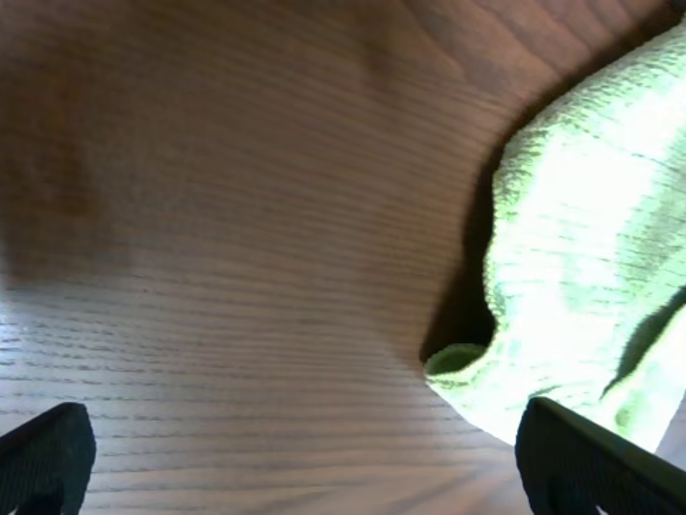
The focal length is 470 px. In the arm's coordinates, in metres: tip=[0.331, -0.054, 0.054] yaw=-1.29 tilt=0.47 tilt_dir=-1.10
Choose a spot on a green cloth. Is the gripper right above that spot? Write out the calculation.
Green cloth: at (618, 269)
Spot straight below the gripper: (201, 294)
Error right in the picture ≈ 0.216 m
Error up in the picture ≈ -0.026 m (measured in the arm's xy plane; from this camera angle, the point appears above the landing spot)
Picture right, in the arm's axes = (cos(yaw), sin(yaw)) = (cos(-1.29), sin(-1.29)) = (0.277, -0.961)
Picture up, in the arm's axes = (-sin(yaw), cos(yaw)) = (0.961, 0.277)
Move = error right · picture right + error up · picture up = 0.216 · (0.277, -0.961) + (-0.026) · (0.961, 0.277) = (0.035, -0.215) m
Target = tip + move = (0.331, -0.054) + (0.035, -0.215) = (0.366, -0.269) m
Length of the move = √(0.035² + (-0.215)²) = 0.218 m
Lined up (within 0.02 m)? 0.218 ≥ 0.02, so no
